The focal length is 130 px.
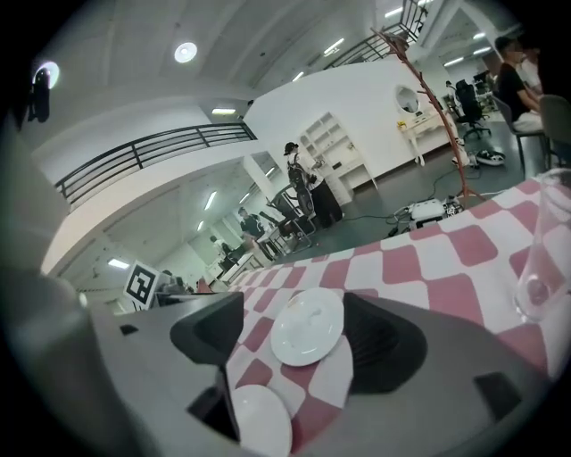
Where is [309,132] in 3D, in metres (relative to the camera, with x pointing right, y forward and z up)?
(0.430, 2.815, 2.300)

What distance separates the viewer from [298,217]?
103.28 inches

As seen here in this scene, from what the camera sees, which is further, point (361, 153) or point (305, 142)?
point (305, 142)

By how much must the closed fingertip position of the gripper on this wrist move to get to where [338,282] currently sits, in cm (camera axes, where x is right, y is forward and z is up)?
(10.6, 15.5, -6.0)

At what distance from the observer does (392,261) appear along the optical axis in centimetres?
21.1

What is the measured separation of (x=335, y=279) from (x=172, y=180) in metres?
2.889

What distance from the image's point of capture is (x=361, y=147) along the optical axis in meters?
2.516

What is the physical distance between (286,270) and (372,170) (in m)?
3.255

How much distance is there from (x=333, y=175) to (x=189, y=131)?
362.7 centimetres

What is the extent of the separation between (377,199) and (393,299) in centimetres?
241.4

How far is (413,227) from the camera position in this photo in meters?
0.938

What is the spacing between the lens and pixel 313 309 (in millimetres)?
237

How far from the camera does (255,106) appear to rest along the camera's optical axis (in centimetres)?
295.7

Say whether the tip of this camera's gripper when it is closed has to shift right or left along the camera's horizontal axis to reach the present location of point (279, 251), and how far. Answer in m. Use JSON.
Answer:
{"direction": "left", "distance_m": 0.261}

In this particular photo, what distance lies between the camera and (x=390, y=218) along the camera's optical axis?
1449 mm

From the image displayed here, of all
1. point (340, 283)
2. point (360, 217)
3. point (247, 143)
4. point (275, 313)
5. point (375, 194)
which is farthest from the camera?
point (247, 143)

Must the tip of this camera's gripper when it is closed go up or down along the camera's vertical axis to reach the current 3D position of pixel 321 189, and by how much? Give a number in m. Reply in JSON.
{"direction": "up", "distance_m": 0.758}

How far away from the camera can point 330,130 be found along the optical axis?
2.595 meters

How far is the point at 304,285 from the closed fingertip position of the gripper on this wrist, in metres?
0.240

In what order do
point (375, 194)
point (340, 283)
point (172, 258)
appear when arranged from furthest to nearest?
point (172, 258) → point (375, 194) → point (340, 283)

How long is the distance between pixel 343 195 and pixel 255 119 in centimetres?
326.7

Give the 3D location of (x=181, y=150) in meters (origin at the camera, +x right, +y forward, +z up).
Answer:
(-2.417, 2.235, 1.724)

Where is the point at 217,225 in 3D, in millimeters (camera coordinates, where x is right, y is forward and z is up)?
(-3333, 5624, 139)

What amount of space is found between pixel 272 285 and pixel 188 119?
4.593 m

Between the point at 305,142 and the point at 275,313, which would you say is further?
the point at 305,142

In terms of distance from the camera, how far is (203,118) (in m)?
2.800

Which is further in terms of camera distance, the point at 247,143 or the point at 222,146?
the point at 247,143
